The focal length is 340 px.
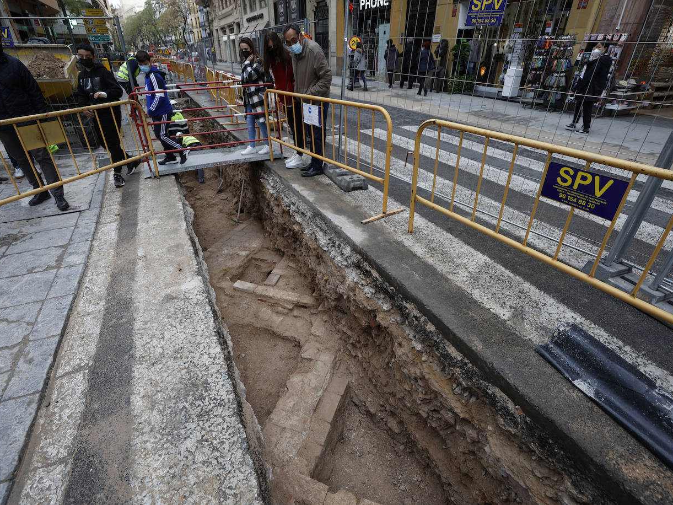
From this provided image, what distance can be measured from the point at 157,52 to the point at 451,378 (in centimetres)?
3923

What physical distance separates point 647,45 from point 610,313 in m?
5.20

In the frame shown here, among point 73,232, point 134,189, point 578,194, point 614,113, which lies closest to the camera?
point 578,194

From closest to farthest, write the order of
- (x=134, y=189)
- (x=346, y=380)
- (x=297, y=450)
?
(x=297, y=450)
(x=346, y=380)
(x=134, y=189)

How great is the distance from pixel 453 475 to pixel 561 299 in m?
1.57

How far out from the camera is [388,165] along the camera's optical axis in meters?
3.57

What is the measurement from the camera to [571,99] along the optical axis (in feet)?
24.3

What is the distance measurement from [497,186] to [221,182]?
5.56 meters

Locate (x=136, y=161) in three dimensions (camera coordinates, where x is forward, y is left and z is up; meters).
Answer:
(6.04, 3.63, 1.64)

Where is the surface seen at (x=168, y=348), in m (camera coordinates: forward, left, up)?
(2.55, 1.28, -0.73)

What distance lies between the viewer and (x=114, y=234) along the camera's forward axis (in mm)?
4053

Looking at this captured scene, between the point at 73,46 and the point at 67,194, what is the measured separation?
32.5 ft

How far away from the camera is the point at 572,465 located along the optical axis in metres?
1.78

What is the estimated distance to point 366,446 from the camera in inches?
118

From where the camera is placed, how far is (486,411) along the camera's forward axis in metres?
2.19

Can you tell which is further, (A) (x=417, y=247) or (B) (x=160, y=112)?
(B) (x=160, y=112)

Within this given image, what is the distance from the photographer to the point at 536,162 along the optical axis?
588 centimetres

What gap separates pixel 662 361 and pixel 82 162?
8.84 meters

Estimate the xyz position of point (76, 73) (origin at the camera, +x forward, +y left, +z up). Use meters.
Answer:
(8.66, 6.80, 4.67)

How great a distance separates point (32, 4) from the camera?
2470 cm

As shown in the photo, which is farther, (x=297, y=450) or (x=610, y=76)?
(x=610, y=76)

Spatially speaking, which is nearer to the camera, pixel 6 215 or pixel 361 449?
pixel 361 449

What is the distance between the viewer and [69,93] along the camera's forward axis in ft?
25.8
